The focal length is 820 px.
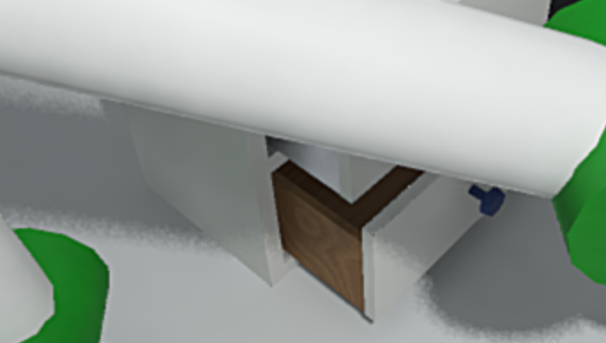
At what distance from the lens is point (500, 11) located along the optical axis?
0.648 metres

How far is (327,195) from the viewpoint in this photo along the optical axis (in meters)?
0.819

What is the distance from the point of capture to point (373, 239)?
63.4 cm

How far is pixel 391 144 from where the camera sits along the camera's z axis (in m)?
0.368

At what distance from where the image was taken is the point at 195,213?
2.671 ft

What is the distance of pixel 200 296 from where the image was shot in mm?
778

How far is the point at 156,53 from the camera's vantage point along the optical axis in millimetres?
334

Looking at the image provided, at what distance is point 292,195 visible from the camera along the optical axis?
699mm
